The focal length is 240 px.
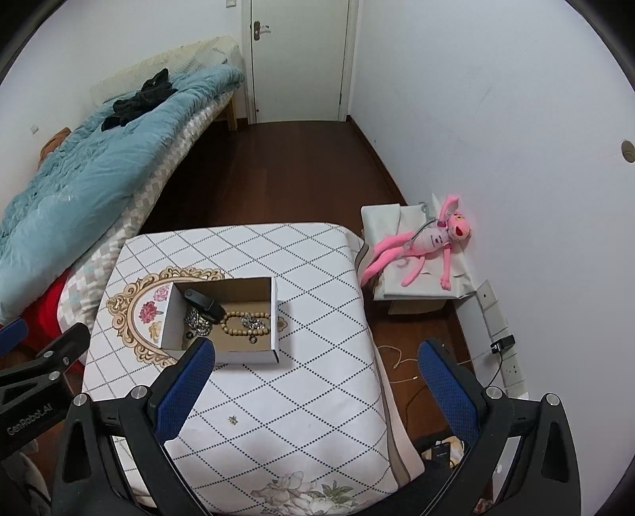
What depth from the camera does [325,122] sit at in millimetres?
2002

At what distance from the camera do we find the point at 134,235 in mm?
564

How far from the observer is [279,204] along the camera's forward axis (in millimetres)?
1244

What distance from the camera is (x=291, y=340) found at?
1.261ft

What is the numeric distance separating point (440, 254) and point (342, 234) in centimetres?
46.9

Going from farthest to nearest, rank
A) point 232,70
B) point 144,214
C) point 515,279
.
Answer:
point 232,70, point 144,214, point 515,279

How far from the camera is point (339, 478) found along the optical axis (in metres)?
0.25

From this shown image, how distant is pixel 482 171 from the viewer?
0.58 meters

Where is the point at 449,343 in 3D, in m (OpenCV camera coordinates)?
(0.517, 0.284, 0.812)

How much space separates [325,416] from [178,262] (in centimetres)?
41.3

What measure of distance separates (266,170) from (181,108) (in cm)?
68.3

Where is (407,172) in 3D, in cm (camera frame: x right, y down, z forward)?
(46.6, -49.0, 110.9)

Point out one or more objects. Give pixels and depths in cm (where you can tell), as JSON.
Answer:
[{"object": "patterned cloth", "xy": [313, 397], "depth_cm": 33.1}, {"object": "open cardboard box", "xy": [274, 318], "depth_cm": 33.2}, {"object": "beaded bracelet", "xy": [238, 324]}, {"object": "pink plush toy", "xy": [424, 246], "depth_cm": 78.7}, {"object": "small earring", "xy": [233, 419], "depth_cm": 29.9}, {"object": "silver chain", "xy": [196, 320]}]

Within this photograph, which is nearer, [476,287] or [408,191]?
[476,287]

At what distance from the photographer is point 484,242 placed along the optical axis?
2.066 feet

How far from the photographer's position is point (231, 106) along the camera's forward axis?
1.66m

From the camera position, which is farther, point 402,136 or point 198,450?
point 402,136

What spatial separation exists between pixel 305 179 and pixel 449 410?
4.735 feet
